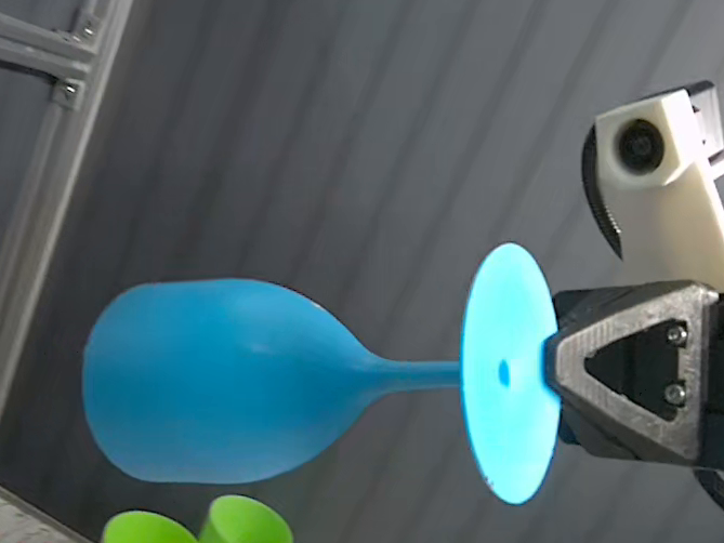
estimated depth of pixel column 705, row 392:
28.4cm
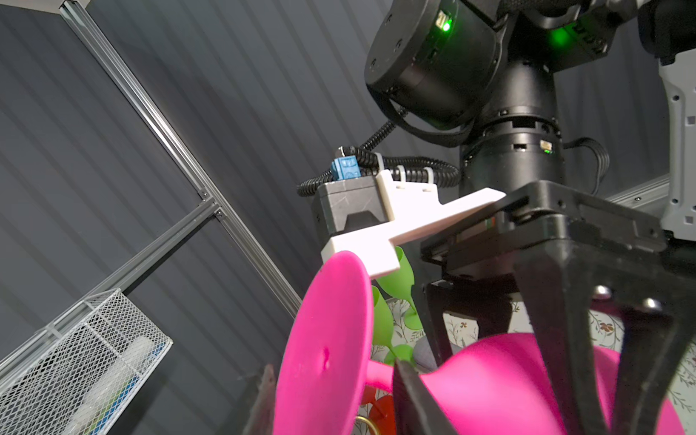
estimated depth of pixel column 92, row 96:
57.2cm
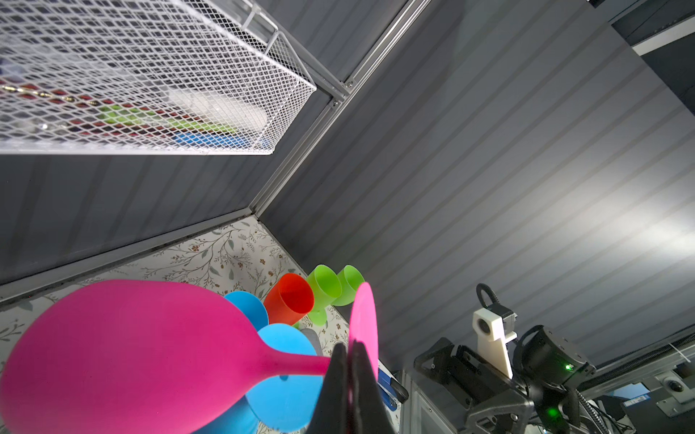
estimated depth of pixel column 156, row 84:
21.3cm
